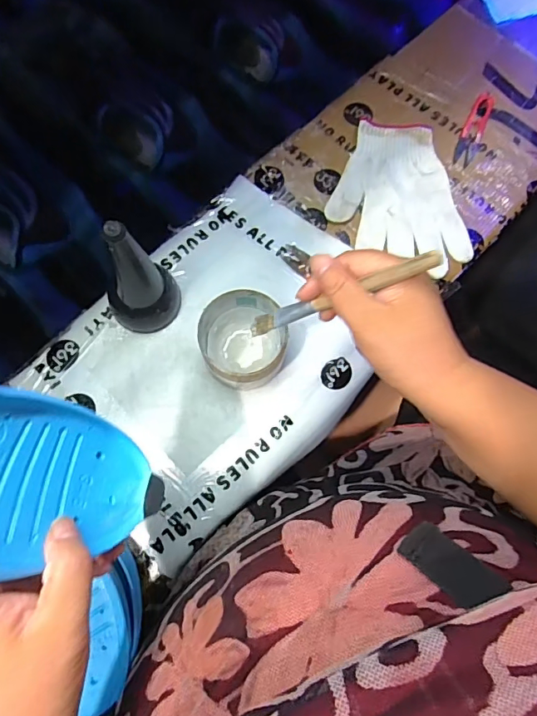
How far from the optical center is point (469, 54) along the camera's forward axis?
604mm

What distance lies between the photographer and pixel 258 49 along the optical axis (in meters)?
0.594

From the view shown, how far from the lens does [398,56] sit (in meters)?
0.592

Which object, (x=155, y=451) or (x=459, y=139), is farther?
(x=459, y=139)

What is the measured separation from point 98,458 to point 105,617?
180 mm

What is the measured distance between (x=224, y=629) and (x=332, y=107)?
1.824 feet

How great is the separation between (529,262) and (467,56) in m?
0.281

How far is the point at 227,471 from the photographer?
17.71 inches

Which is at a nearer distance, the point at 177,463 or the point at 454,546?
the point at 454,546

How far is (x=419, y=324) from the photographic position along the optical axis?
298 mm

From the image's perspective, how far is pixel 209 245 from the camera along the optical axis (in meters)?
0.514

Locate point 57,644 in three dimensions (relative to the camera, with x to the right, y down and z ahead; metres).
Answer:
(-0.099, 0.135, 0.225)

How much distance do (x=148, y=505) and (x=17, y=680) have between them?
0.106 meters

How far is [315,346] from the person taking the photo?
488 mm

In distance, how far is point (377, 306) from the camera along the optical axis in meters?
0.303

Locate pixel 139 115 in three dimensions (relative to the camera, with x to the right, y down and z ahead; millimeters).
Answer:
(-148, -278, 550)

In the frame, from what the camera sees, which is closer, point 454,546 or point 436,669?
point 436,669

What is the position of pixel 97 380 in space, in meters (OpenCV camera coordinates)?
(-0.167, 0.022, 0.469)

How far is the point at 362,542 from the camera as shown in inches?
11.39

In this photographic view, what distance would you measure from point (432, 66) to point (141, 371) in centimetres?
50.9

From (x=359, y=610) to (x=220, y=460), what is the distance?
22.4 cm

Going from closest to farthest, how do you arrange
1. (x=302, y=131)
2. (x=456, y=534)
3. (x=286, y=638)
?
(x=286, y=638) < (x=456, y=534) < (x=302, y=131)

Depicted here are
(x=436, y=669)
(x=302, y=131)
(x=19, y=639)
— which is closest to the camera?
(x=436, y=669)
